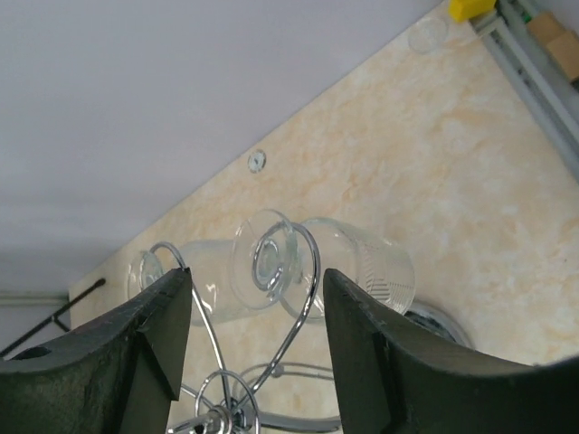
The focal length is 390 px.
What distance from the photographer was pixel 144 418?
8.5 centimetres

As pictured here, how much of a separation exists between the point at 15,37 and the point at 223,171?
395mm

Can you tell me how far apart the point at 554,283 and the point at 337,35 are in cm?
39.8

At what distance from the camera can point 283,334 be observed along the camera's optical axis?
0.60m

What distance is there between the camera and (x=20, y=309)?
97.2cm

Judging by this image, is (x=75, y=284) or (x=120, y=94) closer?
(x=120, y=94)

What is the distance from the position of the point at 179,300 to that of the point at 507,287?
42.5 cm

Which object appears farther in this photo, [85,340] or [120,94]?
[120,94]

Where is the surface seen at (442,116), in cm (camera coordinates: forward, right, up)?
(51.4, 19.6, 12.9)

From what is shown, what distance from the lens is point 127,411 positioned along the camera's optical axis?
0.243 feet

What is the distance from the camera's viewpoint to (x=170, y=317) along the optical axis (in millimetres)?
107

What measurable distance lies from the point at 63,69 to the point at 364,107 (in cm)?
40.5

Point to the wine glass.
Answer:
(356, 267)

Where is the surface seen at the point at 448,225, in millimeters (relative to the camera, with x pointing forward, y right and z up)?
(488, 193, -11)

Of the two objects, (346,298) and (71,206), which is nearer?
(346,298)

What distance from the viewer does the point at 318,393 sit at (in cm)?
55.3

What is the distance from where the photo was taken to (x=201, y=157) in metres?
0.70

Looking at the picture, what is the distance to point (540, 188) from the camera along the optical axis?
1.436 ft
